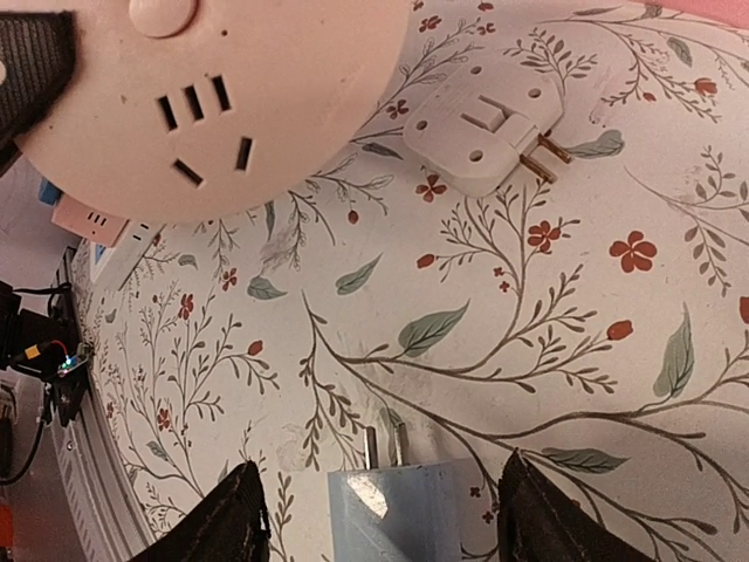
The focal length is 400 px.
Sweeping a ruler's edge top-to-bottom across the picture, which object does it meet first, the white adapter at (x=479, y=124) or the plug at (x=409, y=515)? the white adapter
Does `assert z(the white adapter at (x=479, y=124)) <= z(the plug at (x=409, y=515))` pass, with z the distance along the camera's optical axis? no
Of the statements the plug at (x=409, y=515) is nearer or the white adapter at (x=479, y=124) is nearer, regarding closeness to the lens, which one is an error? the white adapter is nearer
